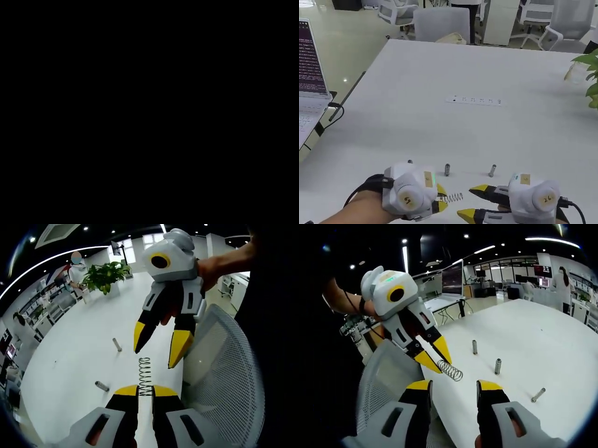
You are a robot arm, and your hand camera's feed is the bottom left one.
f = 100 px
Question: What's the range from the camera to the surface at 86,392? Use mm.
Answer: Approx. 244 mm.

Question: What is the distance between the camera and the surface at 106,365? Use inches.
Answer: Approx. 12.1 in.

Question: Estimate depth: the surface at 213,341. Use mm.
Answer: Approx. 225 mm.

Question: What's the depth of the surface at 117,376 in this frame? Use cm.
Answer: Approx. 27.7 cm.

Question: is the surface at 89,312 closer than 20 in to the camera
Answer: No.

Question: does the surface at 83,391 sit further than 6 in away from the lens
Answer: Yes.

